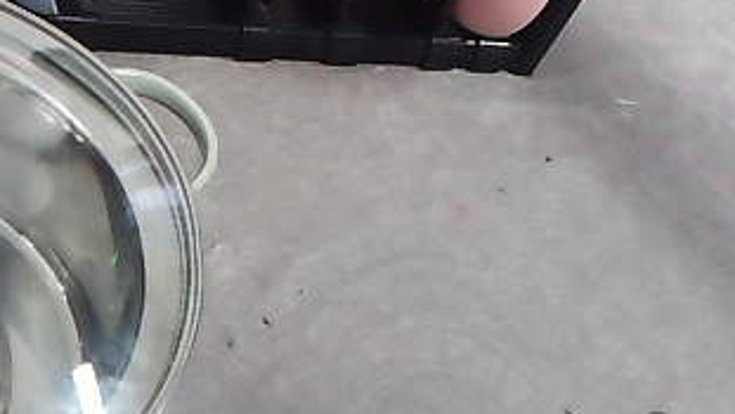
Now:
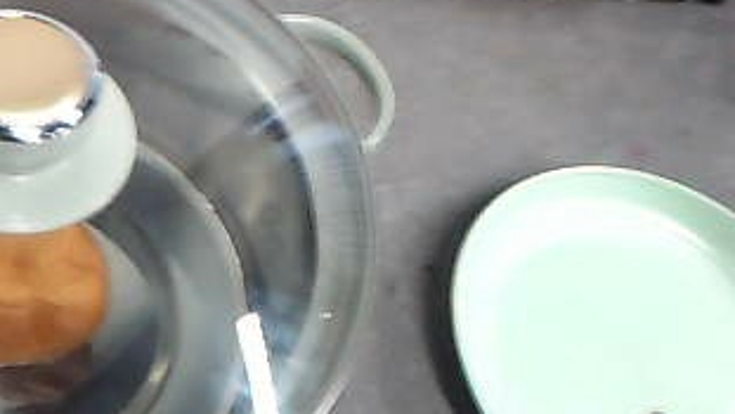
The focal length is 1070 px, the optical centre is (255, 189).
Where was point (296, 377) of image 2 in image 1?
[126, 399]
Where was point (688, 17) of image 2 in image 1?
[502, 86]
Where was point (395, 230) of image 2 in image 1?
[233, 285]
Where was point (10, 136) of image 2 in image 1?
out of view
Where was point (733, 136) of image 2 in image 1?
[548, 191]
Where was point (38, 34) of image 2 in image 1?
out of view
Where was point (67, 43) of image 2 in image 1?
out of view
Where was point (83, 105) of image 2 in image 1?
out of view
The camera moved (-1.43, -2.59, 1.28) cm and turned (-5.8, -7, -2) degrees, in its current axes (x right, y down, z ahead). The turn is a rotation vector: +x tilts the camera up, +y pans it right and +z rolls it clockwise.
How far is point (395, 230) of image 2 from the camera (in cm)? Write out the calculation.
Match in image 1: (233, 285)
Lens distortion: small
With the camera's turn undone = (233, 285) rotated by (5.8, 7, 2) degrees = (363, 178)
Disparity in y = 178 - 230 = -52 px
Pixels from centre = 178 - 189 = -11 px
Depth = (focal length * move down - pixels from centre * move ahead) / disparity = (1070 * (-2.59) - (-11) * 1.28) / (-52) = (-2771.3 - (-14.08)) / (-52) = -2757.22 / (-52) = 53.0 cm
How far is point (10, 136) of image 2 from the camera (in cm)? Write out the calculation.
Match in image 1: out of view, so can't triangulate
Estimated depth: about 28.5 cm
